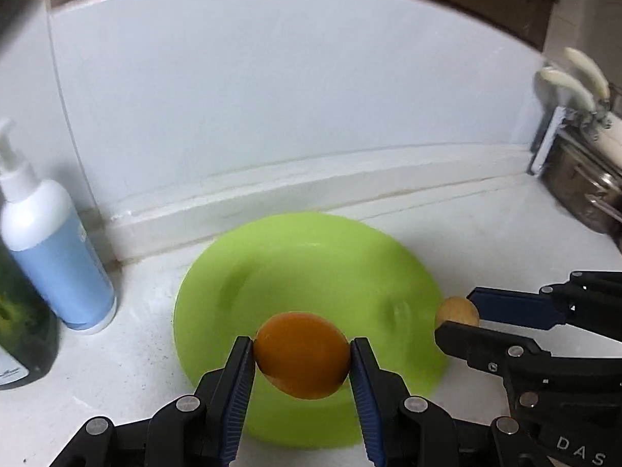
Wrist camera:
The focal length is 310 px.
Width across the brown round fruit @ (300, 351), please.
1.4 inches.
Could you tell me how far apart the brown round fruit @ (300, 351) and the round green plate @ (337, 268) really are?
7.3 inches.
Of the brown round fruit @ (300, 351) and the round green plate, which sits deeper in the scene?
The round green plate.
